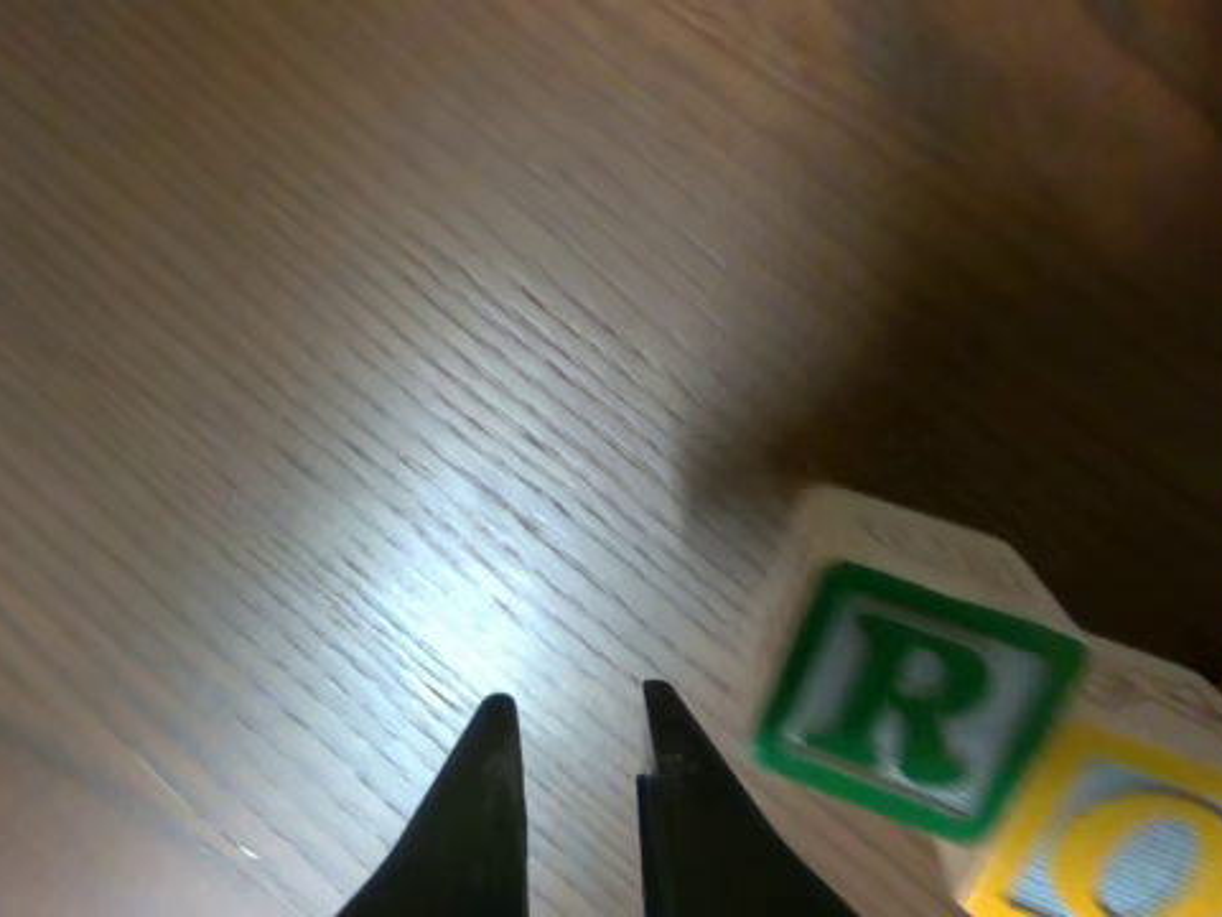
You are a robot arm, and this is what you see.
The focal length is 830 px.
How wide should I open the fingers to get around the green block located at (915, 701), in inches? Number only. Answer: 1.1
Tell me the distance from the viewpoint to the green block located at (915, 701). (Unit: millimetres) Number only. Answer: 87
